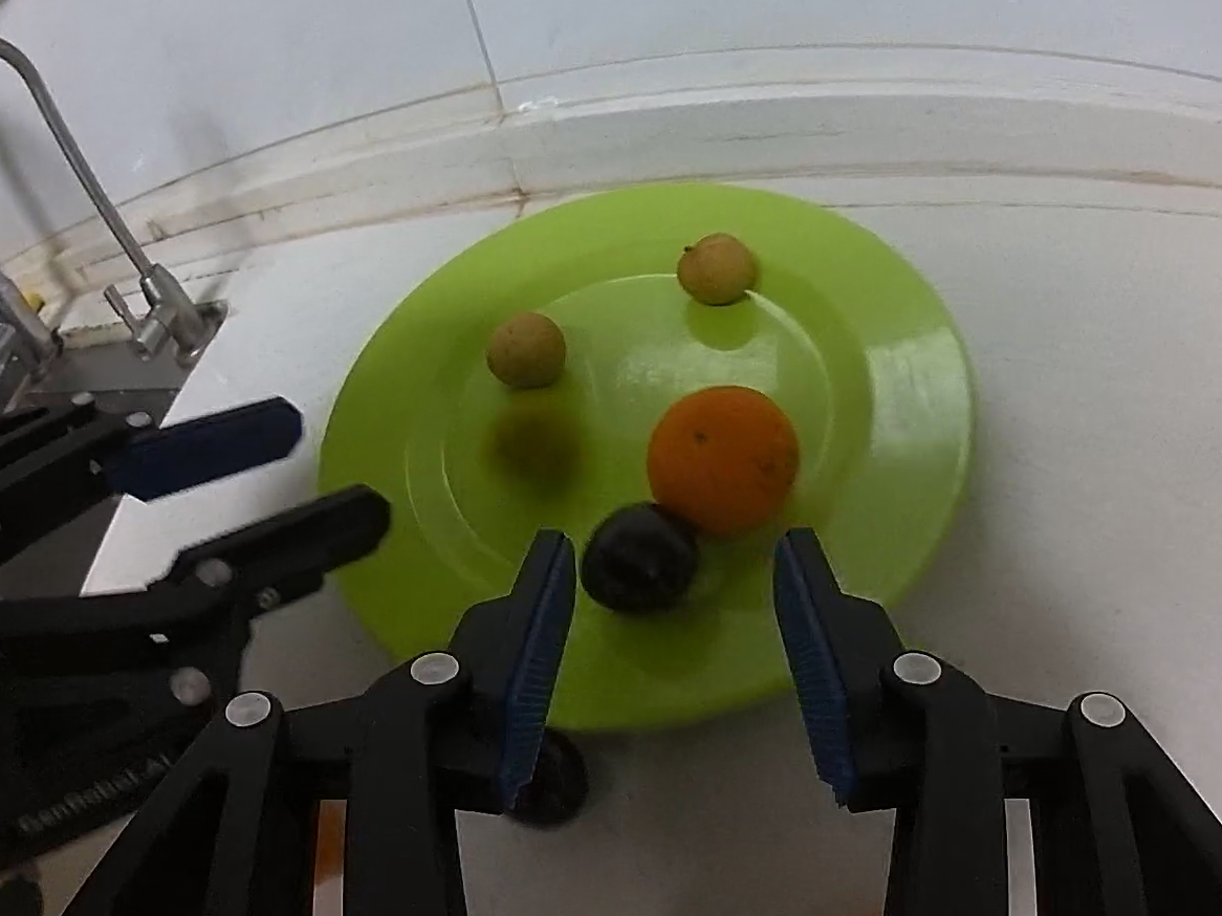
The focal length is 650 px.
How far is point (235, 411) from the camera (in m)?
0.144
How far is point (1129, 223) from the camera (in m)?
0.250
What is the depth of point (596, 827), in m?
0.131
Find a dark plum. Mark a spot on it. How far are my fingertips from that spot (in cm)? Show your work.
Where the fingertips would meet: at (678, 551), depth ≈ 12.9 cm
Dark plum: at (641, 554), depth ≈ 15.0 cm
Ahead = object depth − fingertip depth = 15.0 − 12.9 = 2.1 cm
Right of the fingertips ≈ -0.9 cm
Down from the fingertips ≈ 0.7 cm
Total distance = √(ahead² + right² + down²) = √(2.1² + (-0.9)² + 0.7²) = 2.4 cm
